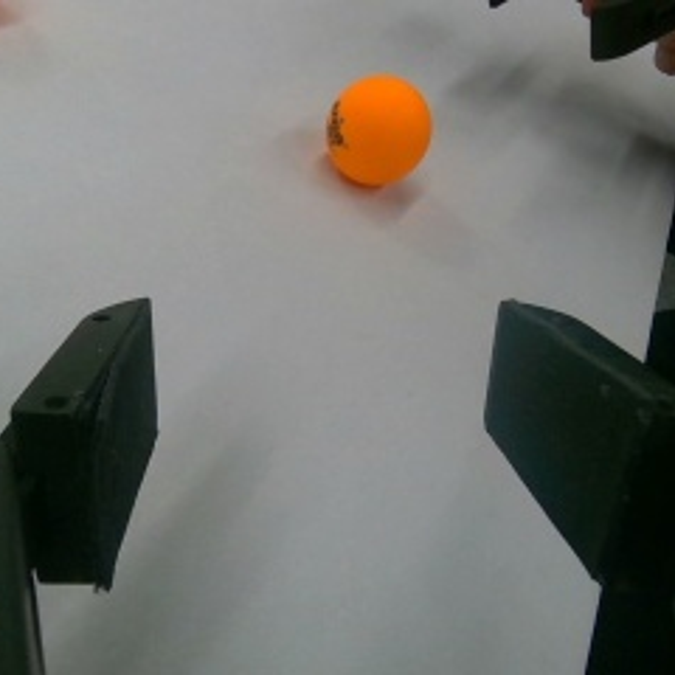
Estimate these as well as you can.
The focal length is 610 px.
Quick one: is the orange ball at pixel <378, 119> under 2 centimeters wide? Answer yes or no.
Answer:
no
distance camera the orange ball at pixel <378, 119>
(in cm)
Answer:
22 centimeters
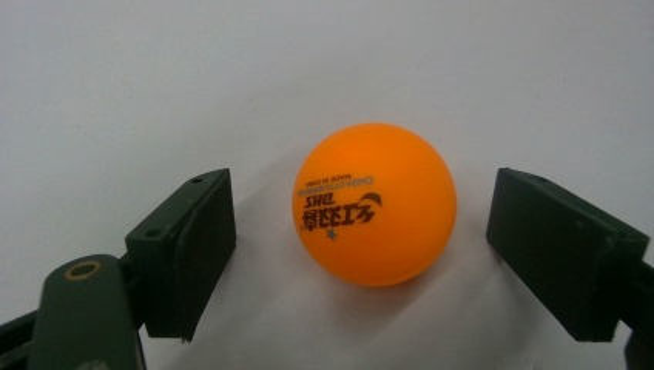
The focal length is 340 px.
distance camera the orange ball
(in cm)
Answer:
7 centimeters
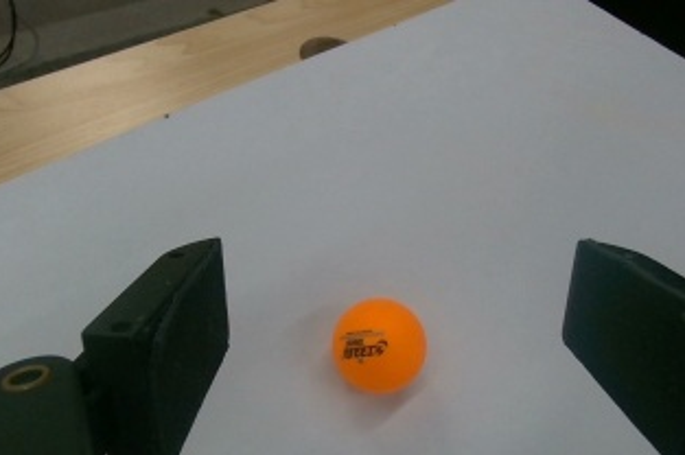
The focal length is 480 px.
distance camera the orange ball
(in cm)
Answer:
19 centimeters
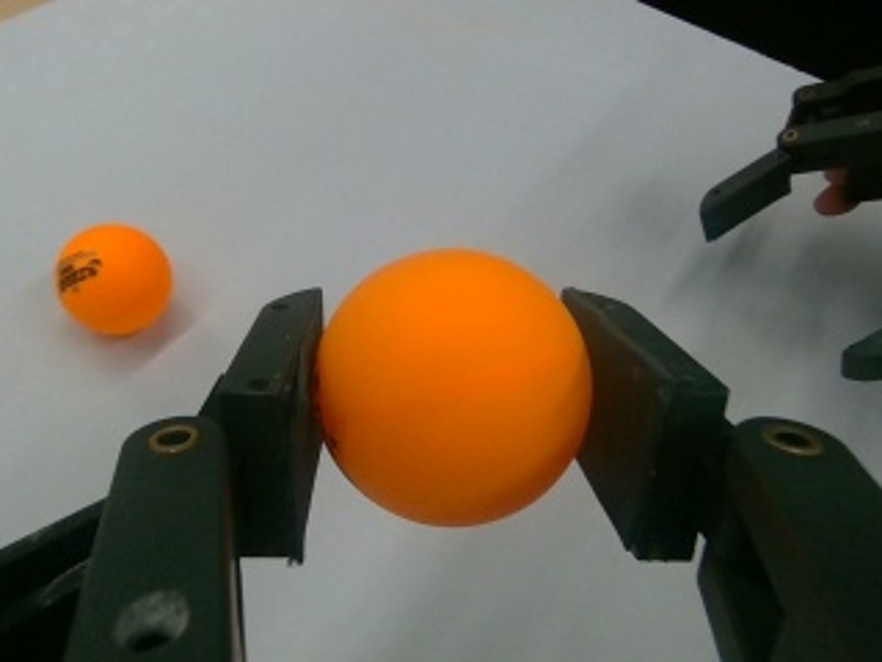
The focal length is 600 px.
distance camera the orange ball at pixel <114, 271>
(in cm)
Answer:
20 centimeters
